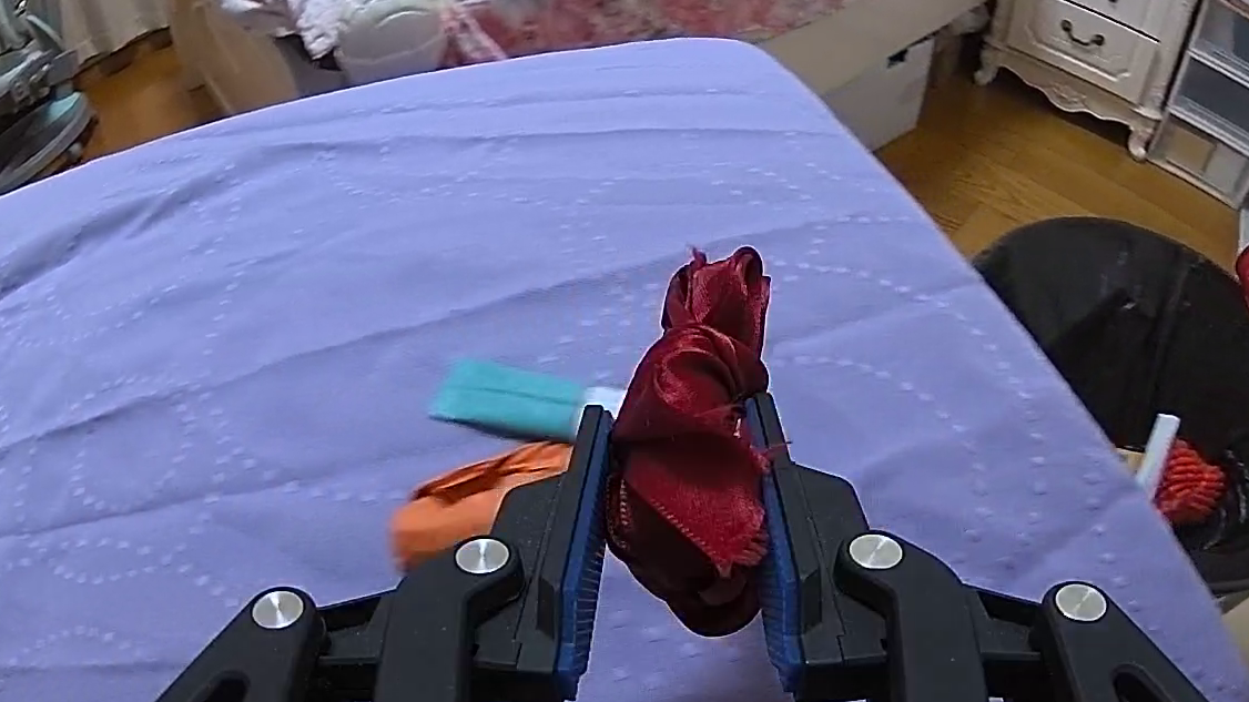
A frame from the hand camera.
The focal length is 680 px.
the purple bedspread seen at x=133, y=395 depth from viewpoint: 196 mm
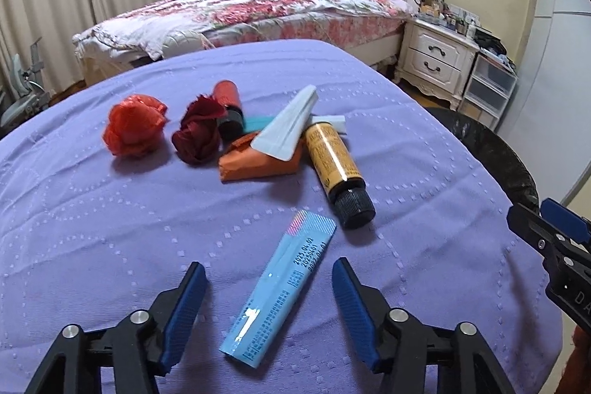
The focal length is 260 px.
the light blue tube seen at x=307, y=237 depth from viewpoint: 133 mm
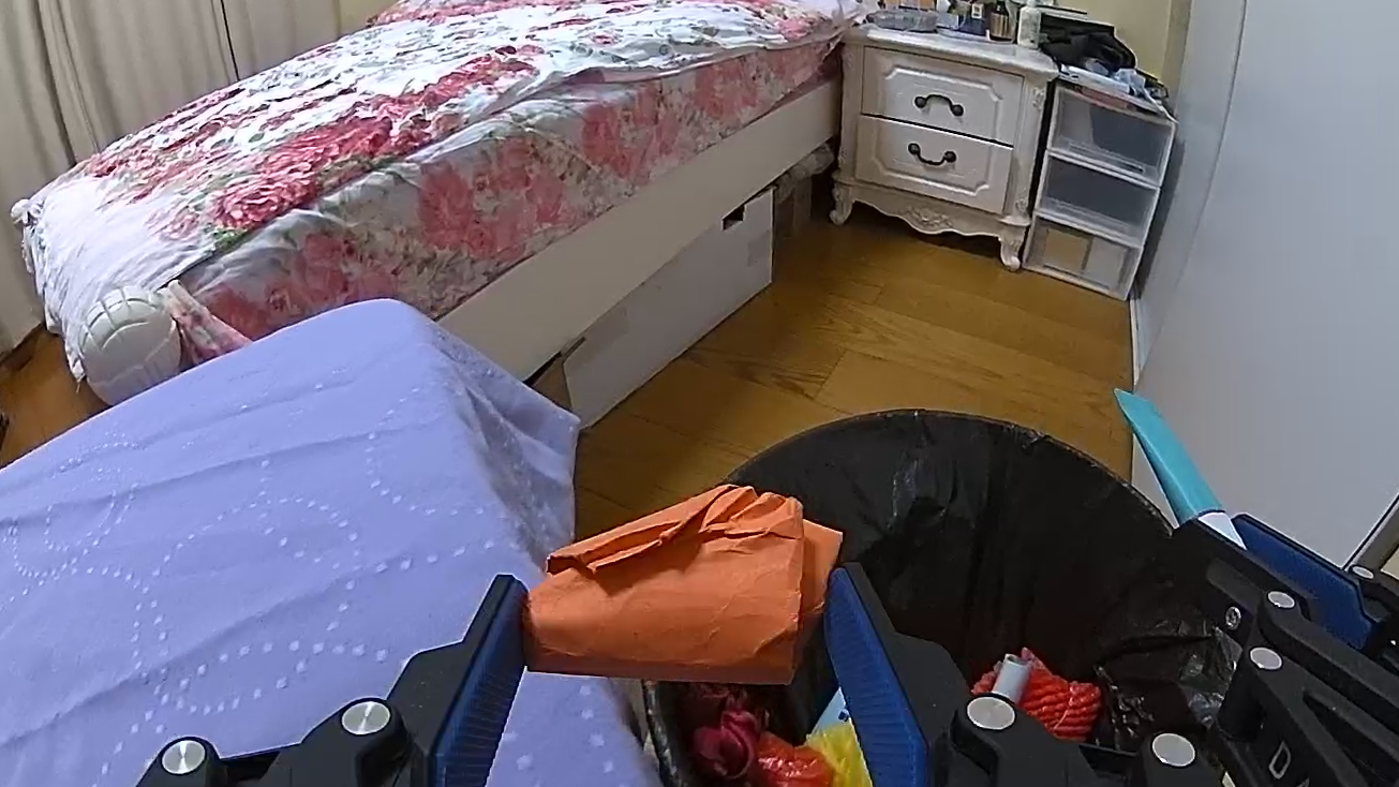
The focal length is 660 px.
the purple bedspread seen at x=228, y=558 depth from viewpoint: 197 mm
